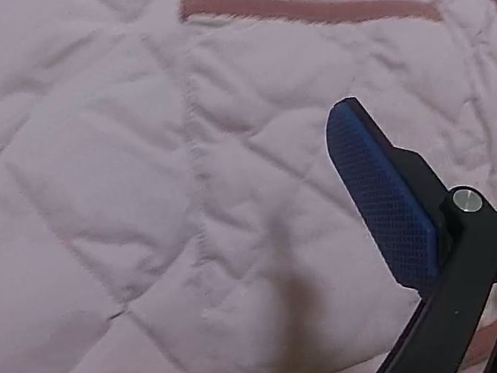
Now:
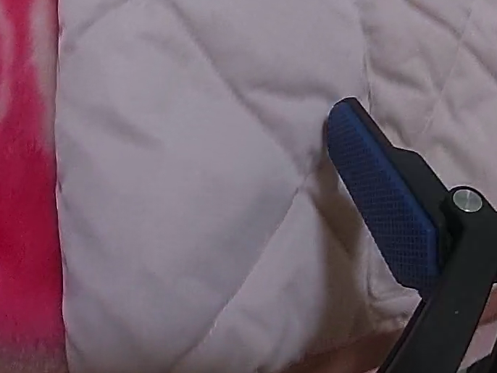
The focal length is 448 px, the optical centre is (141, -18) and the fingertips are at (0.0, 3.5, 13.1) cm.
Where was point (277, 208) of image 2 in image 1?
[88, 330]
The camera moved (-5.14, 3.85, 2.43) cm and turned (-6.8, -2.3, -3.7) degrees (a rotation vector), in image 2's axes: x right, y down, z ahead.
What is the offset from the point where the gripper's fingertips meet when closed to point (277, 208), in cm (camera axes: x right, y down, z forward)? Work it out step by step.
Match in image 1: (88, 330)
Lens distortion: too large to triangulate
Depth by eye ≈ 9.8 cm
Right of the camera ≈ 3.4 cm
Down from the camera ≈ 5.7 cm
Offset = (right, down, depth) − fingertips = (3.4, 5.7, 9.8) − (0.0, 3.5, 13.1) = (3.4, 2.2, -3.3) cm
Is that point where the fingertips would close? maybe
